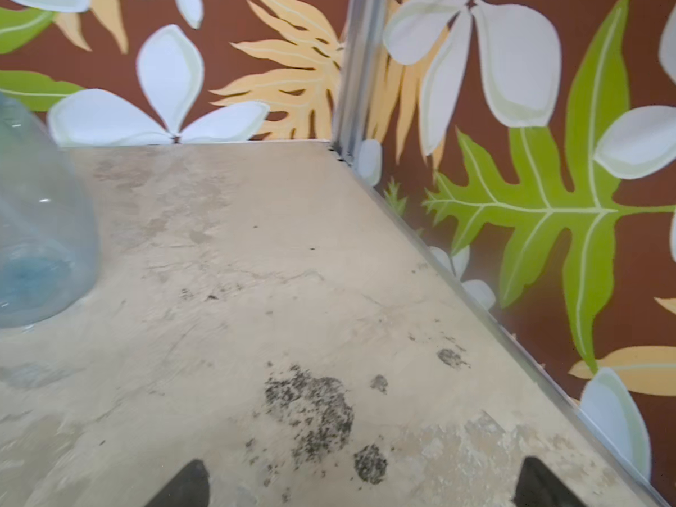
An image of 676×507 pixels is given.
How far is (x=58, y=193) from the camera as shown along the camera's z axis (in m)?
0.216

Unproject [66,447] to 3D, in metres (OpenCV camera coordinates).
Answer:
(-0.129, 0.087, 0.186)

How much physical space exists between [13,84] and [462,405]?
1.568ft

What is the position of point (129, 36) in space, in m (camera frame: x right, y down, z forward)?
(-0.207, -0.202, 0.399)

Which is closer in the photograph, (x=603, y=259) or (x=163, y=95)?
(x=603, y=259)

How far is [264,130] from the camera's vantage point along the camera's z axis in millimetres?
516

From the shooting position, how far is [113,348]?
0.753 feet

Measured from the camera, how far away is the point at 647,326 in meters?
0.251

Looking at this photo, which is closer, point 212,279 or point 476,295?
point 212,279

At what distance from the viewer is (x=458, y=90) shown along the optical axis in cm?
37.6

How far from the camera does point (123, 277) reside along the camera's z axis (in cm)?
27.3

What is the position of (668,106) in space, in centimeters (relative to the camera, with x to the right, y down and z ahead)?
(20.4, -8.4, 22.3)

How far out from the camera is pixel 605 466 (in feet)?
0.719

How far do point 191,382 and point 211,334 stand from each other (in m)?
0.034

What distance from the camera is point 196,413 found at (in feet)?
0.679

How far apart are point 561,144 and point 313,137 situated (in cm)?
34.5

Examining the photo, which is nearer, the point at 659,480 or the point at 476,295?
the point at 659,480

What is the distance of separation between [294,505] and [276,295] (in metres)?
0.135

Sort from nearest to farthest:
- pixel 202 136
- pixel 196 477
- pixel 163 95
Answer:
pixel 196 477 → pixel 163 95 → pixel 202 136

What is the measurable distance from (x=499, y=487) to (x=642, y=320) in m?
0.156

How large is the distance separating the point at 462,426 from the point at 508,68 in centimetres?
27.5

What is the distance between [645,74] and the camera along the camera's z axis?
23.2 cm

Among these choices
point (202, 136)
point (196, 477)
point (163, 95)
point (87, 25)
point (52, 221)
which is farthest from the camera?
point (202, 136)
